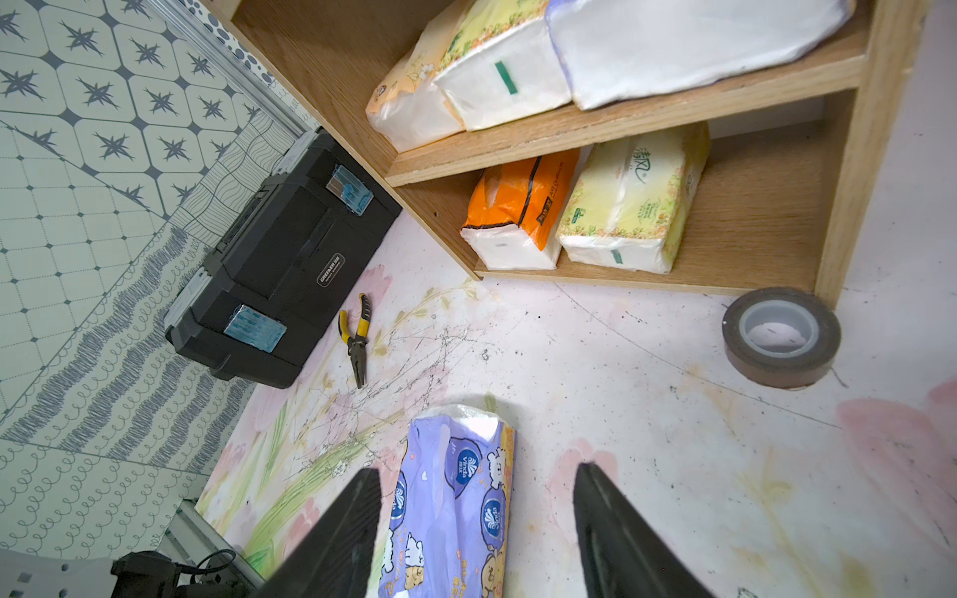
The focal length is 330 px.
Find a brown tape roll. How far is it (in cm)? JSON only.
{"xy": [782, 366], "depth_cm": 20.2}
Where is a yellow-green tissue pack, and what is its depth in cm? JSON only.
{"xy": [629, 204], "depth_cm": 27.3}
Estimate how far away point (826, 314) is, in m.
0.201
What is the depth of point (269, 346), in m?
0.527
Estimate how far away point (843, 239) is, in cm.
17.3
